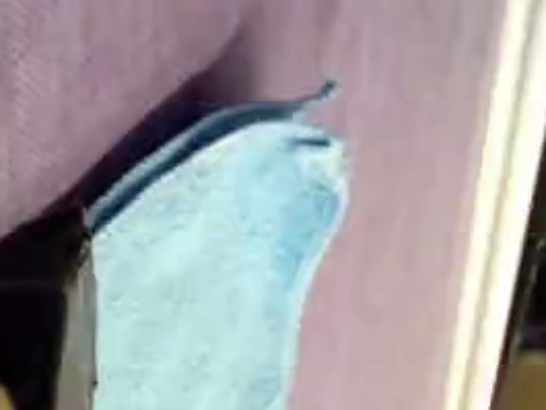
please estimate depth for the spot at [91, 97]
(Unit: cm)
18.2 cm.
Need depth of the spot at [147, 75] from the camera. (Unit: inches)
7.8 in.
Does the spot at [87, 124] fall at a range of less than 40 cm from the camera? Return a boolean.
True
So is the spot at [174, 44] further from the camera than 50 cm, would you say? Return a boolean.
False
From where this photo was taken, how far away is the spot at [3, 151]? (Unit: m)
0.163 m.
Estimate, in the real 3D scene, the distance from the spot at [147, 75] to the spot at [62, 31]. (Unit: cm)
3.1 cm.
